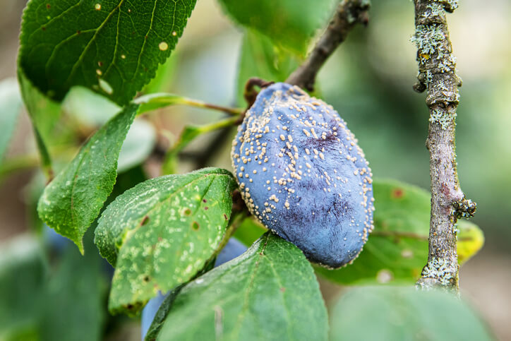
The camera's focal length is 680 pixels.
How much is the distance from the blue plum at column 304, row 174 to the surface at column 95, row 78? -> approx. 6.9 centimetres
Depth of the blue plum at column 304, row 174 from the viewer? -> approx. 15.9 centimetres
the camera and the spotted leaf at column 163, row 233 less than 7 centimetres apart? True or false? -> false
